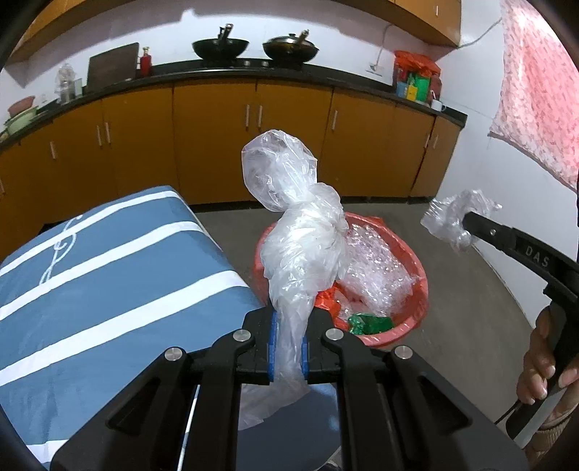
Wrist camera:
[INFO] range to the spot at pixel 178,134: 87.4 cm
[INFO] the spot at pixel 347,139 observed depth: 112.0 cm
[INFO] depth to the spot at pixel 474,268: 109.3 cm
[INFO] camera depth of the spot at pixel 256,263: 29.8 cm
